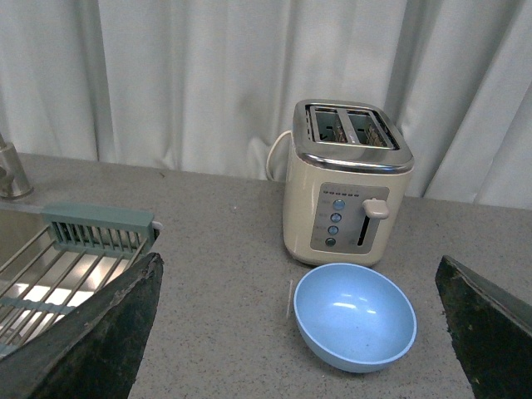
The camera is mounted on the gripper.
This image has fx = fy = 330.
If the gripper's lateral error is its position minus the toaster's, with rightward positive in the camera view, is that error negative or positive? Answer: negative
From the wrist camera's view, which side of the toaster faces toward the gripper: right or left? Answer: left
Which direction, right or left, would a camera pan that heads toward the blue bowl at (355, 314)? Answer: right
